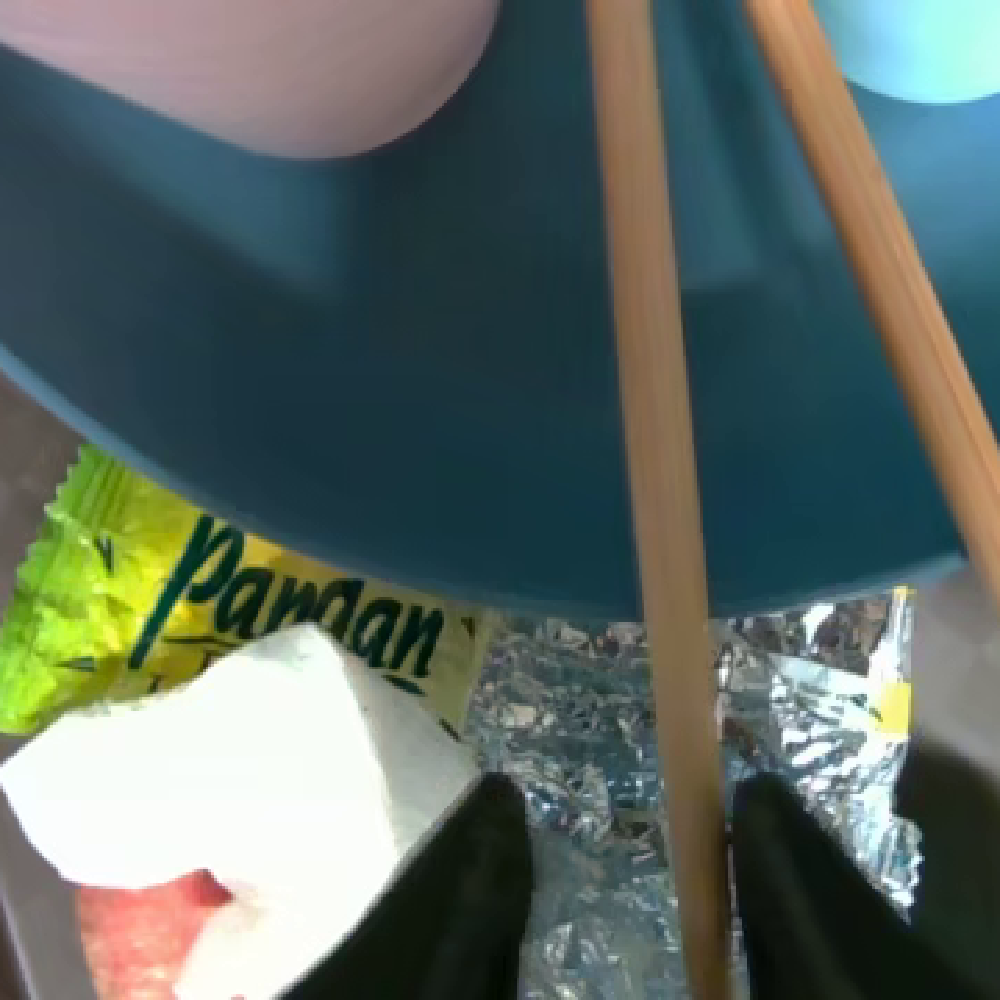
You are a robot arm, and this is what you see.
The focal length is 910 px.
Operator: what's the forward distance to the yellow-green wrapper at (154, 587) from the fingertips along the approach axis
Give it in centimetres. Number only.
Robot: 3.9
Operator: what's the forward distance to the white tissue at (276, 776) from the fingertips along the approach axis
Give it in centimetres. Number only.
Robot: 2.0
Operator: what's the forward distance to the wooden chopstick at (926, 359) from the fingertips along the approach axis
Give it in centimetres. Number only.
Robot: 1.9
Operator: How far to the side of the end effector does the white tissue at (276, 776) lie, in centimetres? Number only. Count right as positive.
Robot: -4.5
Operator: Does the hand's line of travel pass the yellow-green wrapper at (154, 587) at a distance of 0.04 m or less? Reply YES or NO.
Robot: NO
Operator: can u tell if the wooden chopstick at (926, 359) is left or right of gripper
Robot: right
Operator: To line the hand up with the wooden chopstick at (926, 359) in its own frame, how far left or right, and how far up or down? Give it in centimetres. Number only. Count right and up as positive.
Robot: 3.2, 4.5
